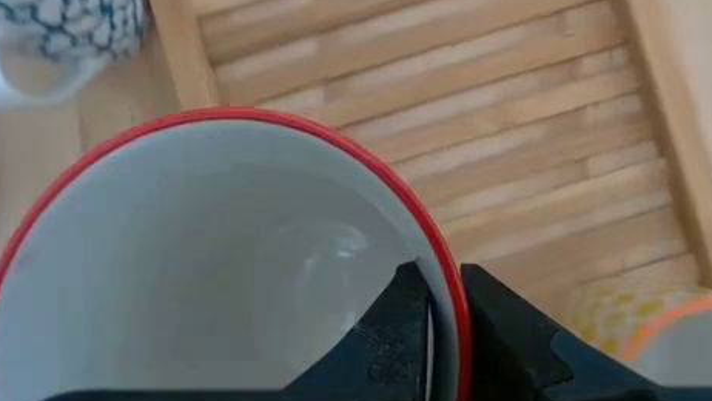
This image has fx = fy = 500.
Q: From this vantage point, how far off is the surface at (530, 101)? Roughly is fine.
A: 27 cm
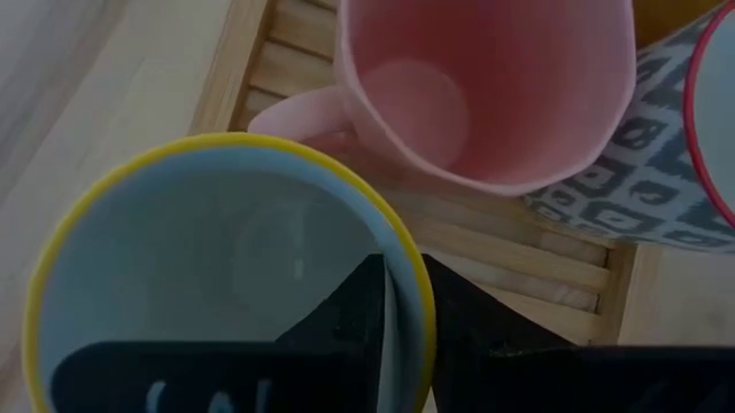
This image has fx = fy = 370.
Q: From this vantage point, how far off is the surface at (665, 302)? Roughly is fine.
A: 23 cm
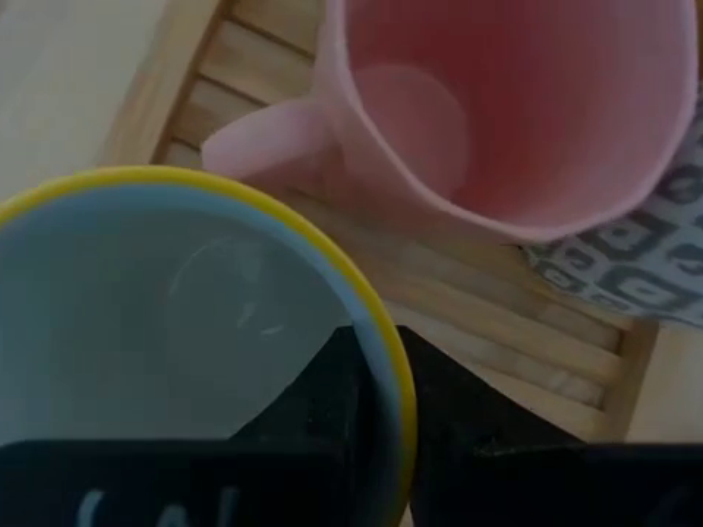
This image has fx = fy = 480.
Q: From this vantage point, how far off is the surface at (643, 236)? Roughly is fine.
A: 14 cm
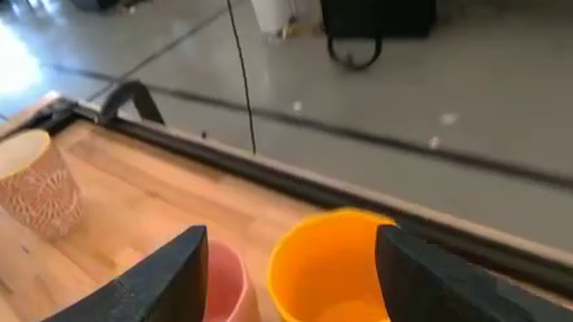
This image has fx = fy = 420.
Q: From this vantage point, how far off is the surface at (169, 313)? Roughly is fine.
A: 7 cm
